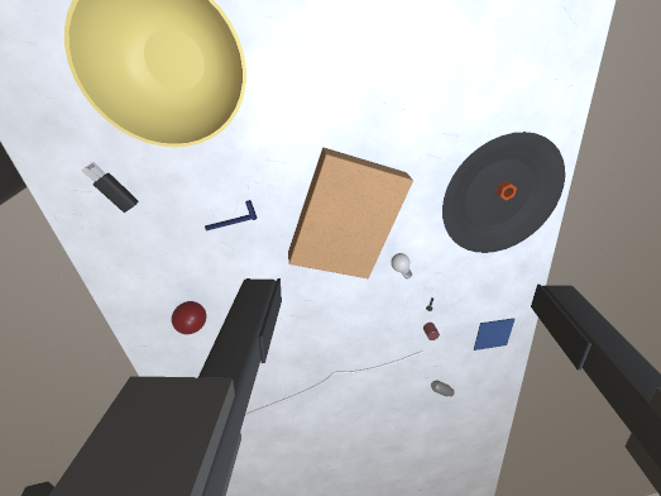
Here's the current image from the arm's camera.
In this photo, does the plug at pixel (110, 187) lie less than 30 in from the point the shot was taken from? yep
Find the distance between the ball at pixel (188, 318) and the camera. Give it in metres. 0.434
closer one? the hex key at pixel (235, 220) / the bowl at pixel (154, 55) bowl
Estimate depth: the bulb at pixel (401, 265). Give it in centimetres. 45.6
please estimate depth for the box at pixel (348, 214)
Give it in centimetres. 40.1
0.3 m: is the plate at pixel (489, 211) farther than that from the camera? yep
